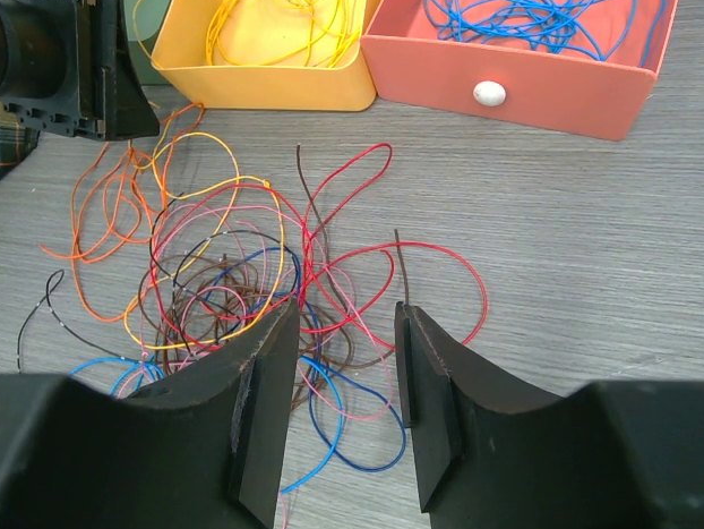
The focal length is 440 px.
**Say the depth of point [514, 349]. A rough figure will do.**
0.28 m

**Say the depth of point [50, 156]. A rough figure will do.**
0.45 m

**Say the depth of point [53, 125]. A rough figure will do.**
0.31 m

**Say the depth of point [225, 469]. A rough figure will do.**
0.07 m

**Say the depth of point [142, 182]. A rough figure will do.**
0.40 m

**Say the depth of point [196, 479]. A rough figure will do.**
0.06 m

